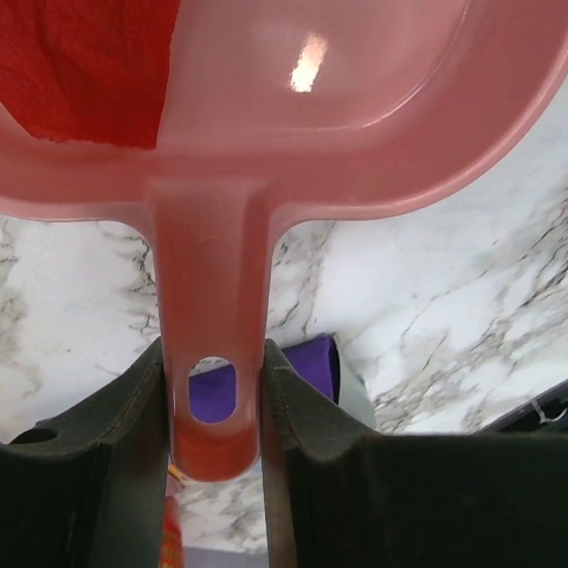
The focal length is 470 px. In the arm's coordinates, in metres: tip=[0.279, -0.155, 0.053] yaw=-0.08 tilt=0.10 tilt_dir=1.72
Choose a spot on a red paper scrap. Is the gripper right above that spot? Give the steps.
Red paper scrap: at (58, 65)
Going straight down, the gripper lands at: (217, 348)
Error right in the image ≈ -0.034 m
Error up in the image ≈ 0.082 m
Image right, in the arm's axes = (cos(yaw), sin(yaw)) = (cos(-0.08), sin(-0.08)) = (0.997, -0.080)
Image up, in the arm's axes = (-sin(yaw), cos(yaw)) = (0.080, 0.997)
Move = error right × image right + error up × image up = -0.034 × (0.997, -0.080) + 0.082 × (0.080, 0.997) = (-0.027, 0.084) m
New position = tip + move = (0.279, -0.155) + (-0.027, 0.084) = (0.252, -0.071) m
Length of the move = √((-0.027)² + 0.084²) = 0.088 m
Lined up (within 0.02 m)? 0.088 ≥ 0.02, so no
